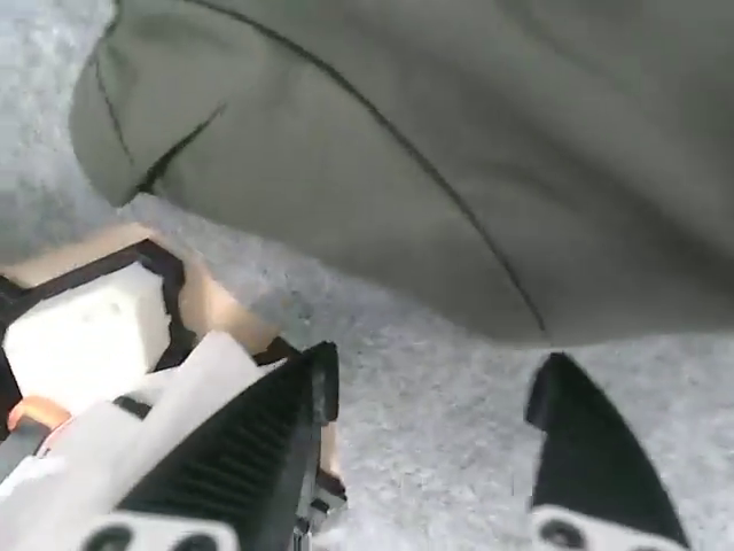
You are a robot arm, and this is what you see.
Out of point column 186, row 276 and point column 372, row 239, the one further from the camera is point column 186, row 276.
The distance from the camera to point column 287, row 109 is 12.9 cm.
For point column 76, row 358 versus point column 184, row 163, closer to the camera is point column 184, row 163.
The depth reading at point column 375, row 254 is 14.5 cm.
